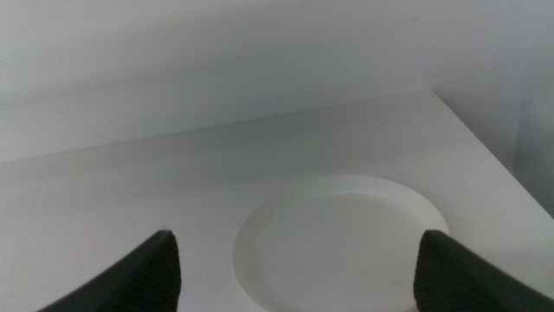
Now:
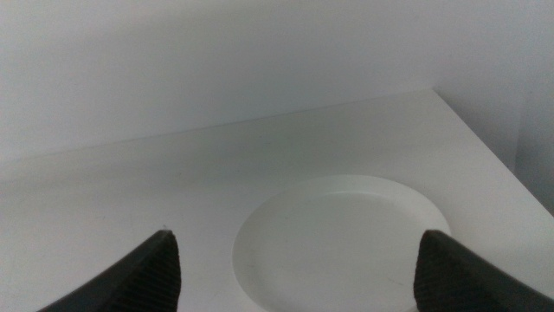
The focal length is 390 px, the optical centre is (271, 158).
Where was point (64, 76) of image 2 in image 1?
[63, 76]
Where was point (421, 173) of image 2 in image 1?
[420, 174]
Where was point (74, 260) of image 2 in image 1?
[74, 260]
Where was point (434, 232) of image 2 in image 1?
on the gripper
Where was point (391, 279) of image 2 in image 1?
[391, 279]
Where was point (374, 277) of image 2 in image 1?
[374, 277]
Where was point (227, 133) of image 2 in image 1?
[226, 134]
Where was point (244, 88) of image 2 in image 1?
[244, 89]
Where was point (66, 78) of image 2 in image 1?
[65, 78]
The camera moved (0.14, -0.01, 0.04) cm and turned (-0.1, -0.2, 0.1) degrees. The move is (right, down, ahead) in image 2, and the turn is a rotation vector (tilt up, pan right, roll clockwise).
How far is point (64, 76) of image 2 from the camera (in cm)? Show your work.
In image 1: (63, 76)
Lens distortion: small
With the camera's turn undone = (63, 76) rotated by (0.1, 0.2, -0.1) degrees = (65, 76)
Shift in x = 65 - 64 = 1 px, too small to triangulate
Depth by eye ~ 60.9 cm
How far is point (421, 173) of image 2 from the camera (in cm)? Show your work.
In image 1: (420, 174)
Lens distortion: small
With the camera's turn undone = (420, 174) rotated by (0.1, 0.2, -0.1) degrees = (422, 173)
Shift in x = 422 - 421 = 1 px, too small to triangulate
Depth by eye ~ 42.5 cm
